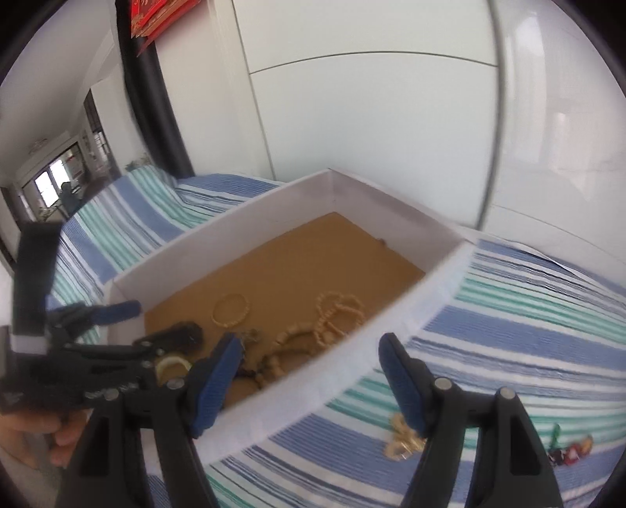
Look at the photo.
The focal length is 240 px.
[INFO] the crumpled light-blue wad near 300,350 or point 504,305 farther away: No crumpled light-blue wad visible
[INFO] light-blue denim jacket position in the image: No light-blue denim jacket in this image
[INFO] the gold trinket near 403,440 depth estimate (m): 0.189
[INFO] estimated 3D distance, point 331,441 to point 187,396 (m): 0.213
